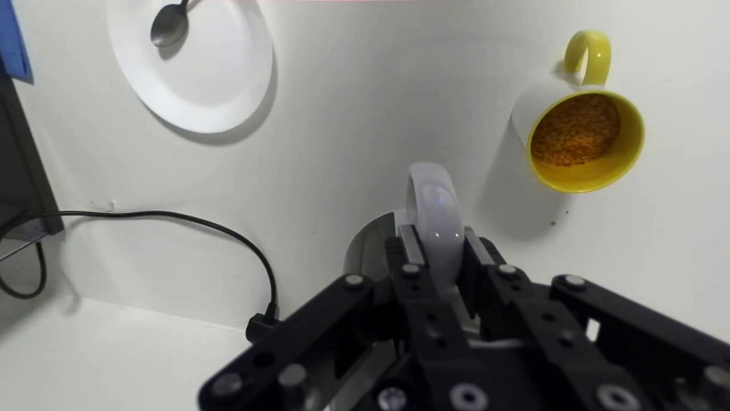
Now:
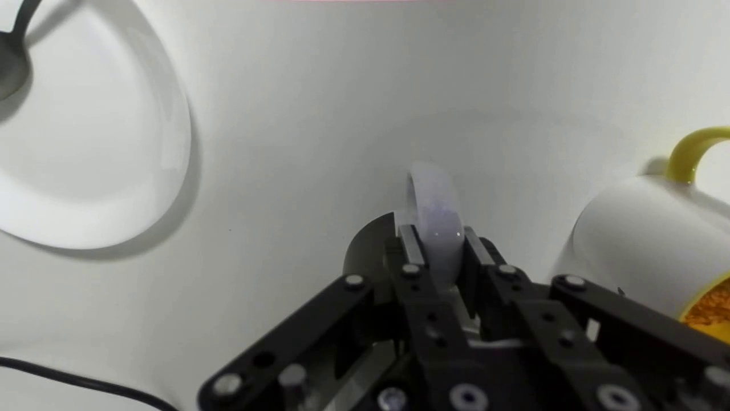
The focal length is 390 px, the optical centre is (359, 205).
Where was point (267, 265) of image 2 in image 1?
[317, 145]
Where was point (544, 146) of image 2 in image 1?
[485, 56]
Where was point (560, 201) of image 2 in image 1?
[500, 94]
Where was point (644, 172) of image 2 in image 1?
[553, 71]
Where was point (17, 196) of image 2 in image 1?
[177, 104]
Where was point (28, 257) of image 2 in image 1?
[180, 145]
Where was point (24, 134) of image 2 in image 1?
[182, 65]
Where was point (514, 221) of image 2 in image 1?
[471, 109]
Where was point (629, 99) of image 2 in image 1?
[537, 20]
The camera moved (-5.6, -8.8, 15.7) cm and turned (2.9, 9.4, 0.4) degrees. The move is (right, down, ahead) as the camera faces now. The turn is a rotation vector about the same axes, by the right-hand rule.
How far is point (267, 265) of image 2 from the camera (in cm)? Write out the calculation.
Same point in image 1: (317, 145)
Lens distortion: small
Without the rotation = (317, 145) rotated by (-2.9, -9.4, -0.4) degrees = (251, 164)
Shift in y = 164 - 265 = -101 px
Pixels from centre = 164 - 205 = -41 px
Depth = (focal length × move down - pixels from centre × move ahead) / shift = (390 × (-8.8) - (-41) × 15.7) / (-101) = (-3432 - (-643.7)) / (-101) = -2788.3 / (-101) = 27.6 cm
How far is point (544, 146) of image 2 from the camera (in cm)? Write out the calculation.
Same point in image 1: (485, 56)
Lens distortion: small
Without the rotation = (485, 56) rotated by (-2.9, -9.4, -0.4) degrees = (415, 83)
Shift in x = 415 - 544 = -129 px
Pixels from centre = 415 - 359 = 56 px
Depth = (focal length × move right - pixels from centre × move ahead) / shift = (390 × (-5.6) - 56 × 15.7) / (-129) = (-2184 - 879.2) / (-129) = -3063.2 / (-129) = 23.7 cm
